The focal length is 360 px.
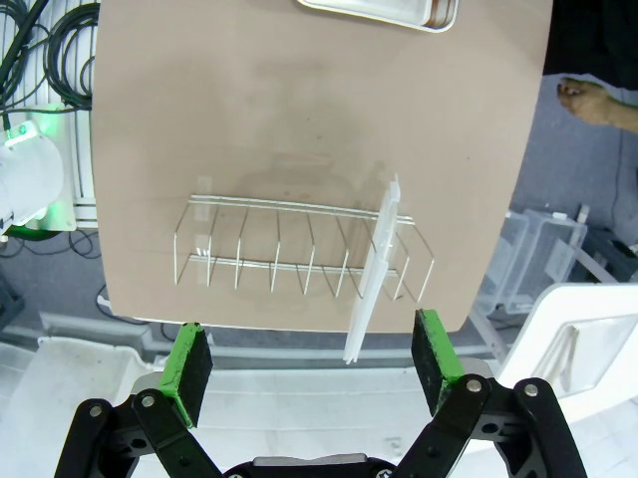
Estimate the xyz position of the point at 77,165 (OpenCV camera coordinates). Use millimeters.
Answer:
(-419, -140, 521)

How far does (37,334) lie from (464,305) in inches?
80.98

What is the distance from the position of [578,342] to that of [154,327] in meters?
1.71

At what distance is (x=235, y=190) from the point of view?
1.462 feet

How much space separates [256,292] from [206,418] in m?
1.19

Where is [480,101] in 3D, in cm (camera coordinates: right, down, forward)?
(21.7, -19.5, 42.5)

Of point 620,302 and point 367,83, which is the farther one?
point 620,302

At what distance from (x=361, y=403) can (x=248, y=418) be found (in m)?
0.54

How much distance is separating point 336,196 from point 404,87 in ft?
0.54

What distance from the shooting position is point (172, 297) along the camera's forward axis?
1.655ft

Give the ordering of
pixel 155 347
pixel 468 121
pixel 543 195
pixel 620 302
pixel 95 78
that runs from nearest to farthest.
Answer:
pixel 95 78 < pixel 468 121 < pixel 620 302 < pixel 543 195 < pixel 155 347

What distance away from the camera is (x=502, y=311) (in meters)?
1.89

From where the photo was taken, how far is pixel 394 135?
0.44m

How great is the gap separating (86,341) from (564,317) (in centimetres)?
196.6

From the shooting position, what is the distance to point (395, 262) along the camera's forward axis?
0.52 metres

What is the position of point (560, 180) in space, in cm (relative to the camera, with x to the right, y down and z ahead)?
(118.3, -32.2, 147.7)

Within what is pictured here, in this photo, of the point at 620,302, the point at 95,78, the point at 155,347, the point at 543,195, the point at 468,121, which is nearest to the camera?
the point at 95,78

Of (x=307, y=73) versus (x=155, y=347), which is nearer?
(x=307, y=73)

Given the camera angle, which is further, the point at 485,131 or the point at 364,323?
the point at 485,131

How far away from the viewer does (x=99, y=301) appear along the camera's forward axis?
150.1 cm

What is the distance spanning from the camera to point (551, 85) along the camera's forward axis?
1.25m

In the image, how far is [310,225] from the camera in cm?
47.8

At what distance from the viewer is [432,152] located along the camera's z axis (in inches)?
17.80
